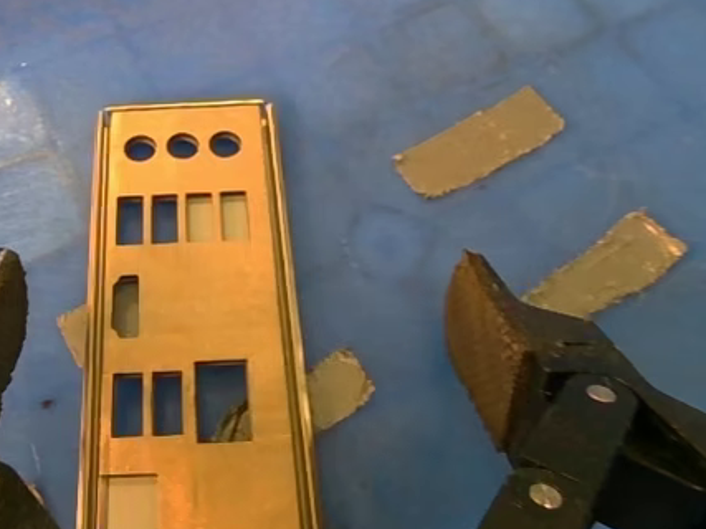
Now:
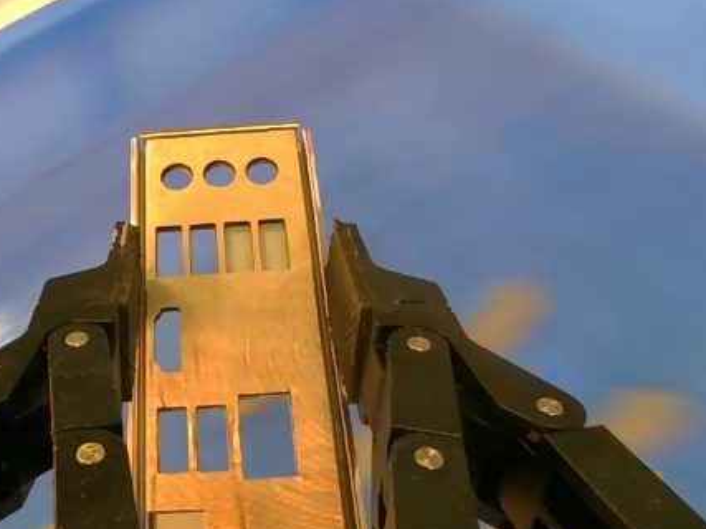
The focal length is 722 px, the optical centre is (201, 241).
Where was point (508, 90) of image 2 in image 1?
out of view
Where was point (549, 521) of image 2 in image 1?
on the gripper
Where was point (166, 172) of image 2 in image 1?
moved
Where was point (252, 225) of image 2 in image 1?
moved
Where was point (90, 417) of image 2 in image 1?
on the gripper
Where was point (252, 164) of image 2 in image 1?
moved
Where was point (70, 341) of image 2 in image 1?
on the gripper
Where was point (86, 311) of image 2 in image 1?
on the gripper
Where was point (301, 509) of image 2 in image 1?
moved
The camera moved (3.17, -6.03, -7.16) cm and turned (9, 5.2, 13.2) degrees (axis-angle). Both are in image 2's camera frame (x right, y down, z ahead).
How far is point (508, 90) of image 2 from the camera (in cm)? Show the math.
Match in image 1: out of view, so can't triangulate
Estimated depth ≈ 33.7 cm
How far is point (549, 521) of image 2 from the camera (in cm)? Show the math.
Match in image 1: it moves with the camera, so can't triangulate
Estimated depth ≈ 10.0 cm
